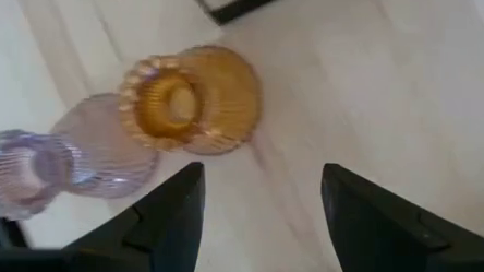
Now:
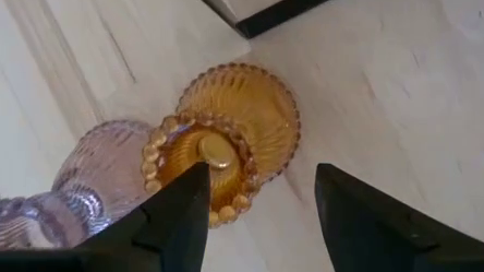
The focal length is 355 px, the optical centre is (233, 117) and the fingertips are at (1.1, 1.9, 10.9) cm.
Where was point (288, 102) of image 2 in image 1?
[252, 79]
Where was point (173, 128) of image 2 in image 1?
[146, 70]
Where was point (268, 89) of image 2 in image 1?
[235, 64]
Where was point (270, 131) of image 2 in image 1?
[236, 101]
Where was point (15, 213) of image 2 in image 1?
[16, 144]
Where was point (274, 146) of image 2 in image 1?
[237, 113]
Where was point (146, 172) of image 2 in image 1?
[120, 105]
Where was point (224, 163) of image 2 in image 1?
[188, 114]
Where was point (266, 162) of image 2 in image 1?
[228, 121]
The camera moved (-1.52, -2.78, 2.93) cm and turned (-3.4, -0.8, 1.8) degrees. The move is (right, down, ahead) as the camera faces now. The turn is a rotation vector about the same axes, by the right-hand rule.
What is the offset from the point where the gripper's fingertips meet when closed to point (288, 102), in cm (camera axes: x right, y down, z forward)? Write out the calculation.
Match in image 1: (252, 79)
Lens distortion: small
Corrected for the turn = (252, 79) rotated by (3.4, 0.8, -1.8) degrees = (256, 57)
Parallax in y = 57 - 102 = -45 px
Pixels from centre = 57 - 117 = -60 px
Depth = (focal length × move down - pixels from centre × move ahead) / parallax = (355 × (-2.78) - (-60) × 2.93) / (-45) = (-986.9 - (-175.8)) / (-45) = -811.1 / (-45) = 18.0 cm
Right of the camera = (x - centre x) × depth / focal length = (288 - 233) × 18.0 / 355 = 2.8 cm
Down from the camera = (y - centre y) × depth / focal length = (102 - 117) × 18.0 / 355 = -0.8 cm
Offset = (right, down, depth) - fingertips = (2.8, -0.8, 18.0) - (1.1, 1.9, 10.9) = (1.7, -2.7, 7.1) cm
Would closing now pinch that exact spot? no
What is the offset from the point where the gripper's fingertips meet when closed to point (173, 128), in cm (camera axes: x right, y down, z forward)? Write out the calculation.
Match in image 1: (146, 70)
Lens distortion: small
Corrected for the turn = (146, 70) rotated by (3.4, 0.8, -1.8) degrees = (149, 51)
Parallax in y = 51 - 128 = -77 px
Pixels from centre = 51 - 117 = -66 px
Depth = (focal length × move down - pixels from centre × move ahead) / parallax = (355 × (-2.78) - (-66) × 2.93) / (-77) = (-986.9 - (-193.38)) / (-77) = -793.52 / (-77) = 10.3 cm
Right of the camera = (x - centre x) × depth / focal length = (173 - 233) × 10.3 / 355 = -1.7 cm
Down from the camera = (y - centre y) × depth / focal length = (128 - 117) × 10.3 / 355 = 0.3 cm
Offset = (right, down, depth) - fingertips = (-1.7, 0.3, 10.3) - (1.1, 1.9, 10.9) = (-2.8, -1.6, -0.6) cm
Would closing now pinch that exact spot? maybe
